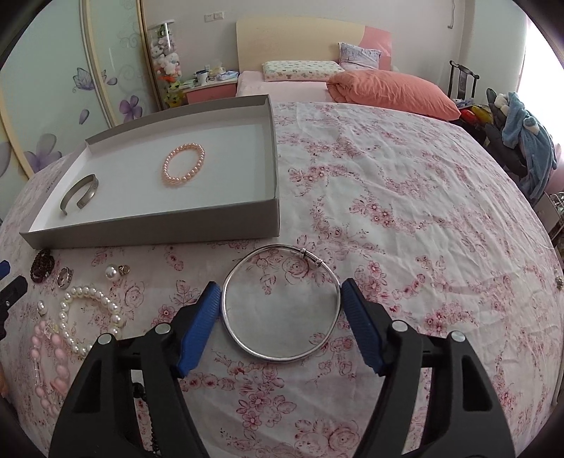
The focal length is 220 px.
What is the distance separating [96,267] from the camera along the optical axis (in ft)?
0.426

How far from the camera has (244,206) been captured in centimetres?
11.9

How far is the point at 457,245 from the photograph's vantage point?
0.138 m

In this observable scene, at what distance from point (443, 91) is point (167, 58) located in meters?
3.076

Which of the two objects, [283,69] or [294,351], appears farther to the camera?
[283,69]

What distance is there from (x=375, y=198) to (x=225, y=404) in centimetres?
18.2

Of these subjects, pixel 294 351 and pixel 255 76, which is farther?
pixel 255 76

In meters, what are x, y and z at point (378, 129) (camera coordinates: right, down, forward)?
(0.133, -0.137, 0.257)

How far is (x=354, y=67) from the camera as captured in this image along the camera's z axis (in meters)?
1.450

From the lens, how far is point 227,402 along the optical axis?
8.3cm

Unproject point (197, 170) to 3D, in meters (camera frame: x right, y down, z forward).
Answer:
(-0.081, -0.056, 0.192)

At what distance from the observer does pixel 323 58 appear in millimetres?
1532

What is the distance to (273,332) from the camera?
10.9cm

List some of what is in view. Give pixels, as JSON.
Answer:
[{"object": "silver bangle", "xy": [280, 305]}]

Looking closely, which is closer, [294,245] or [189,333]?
[189,333]

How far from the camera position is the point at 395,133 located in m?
0.253

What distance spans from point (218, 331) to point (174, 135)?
0.259 m

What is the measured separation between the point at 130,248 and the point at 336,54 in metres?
2.215
